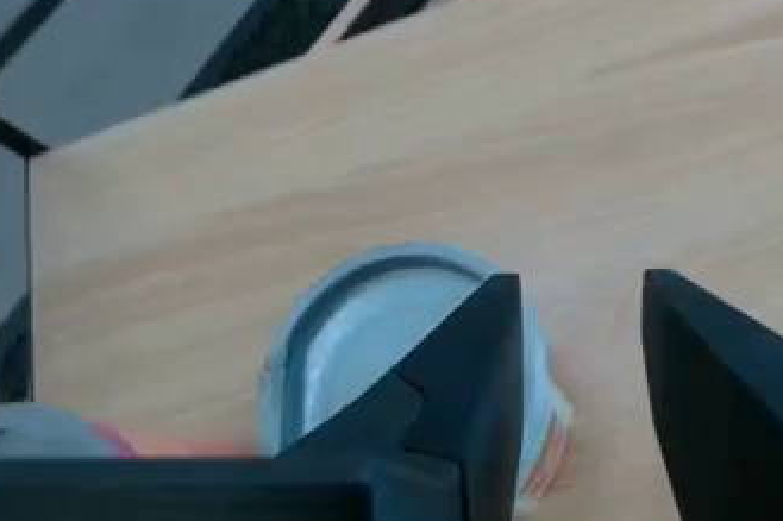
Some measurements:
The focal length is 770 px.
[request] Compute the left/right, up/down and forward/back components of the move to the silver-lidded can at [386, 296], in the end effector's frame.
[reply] 3.8 cm left, 3.1 cm down, 5.8 cm forward
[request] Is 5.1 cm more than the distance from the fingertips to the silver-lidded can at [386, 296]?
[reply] no
